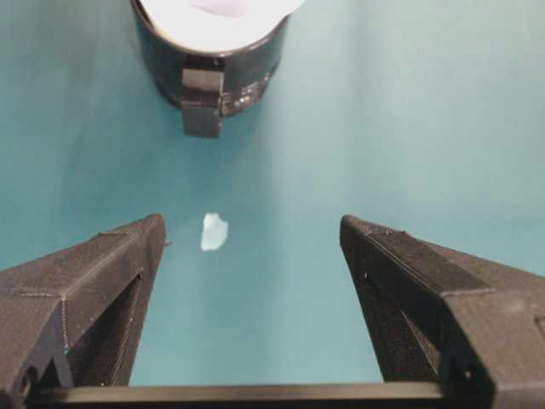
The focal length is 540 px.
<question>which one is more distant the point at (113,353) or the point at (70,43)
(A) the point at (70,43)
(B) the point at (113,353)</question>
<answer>A</answer>
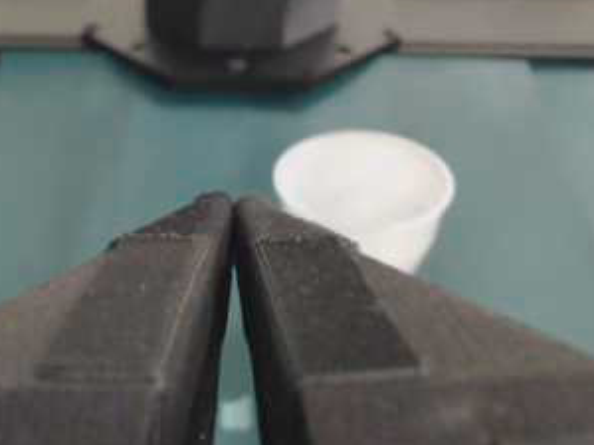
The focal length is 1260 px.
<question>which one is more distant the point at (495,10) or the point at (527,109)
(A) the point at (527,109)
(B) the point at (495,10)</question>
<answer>B</answer>
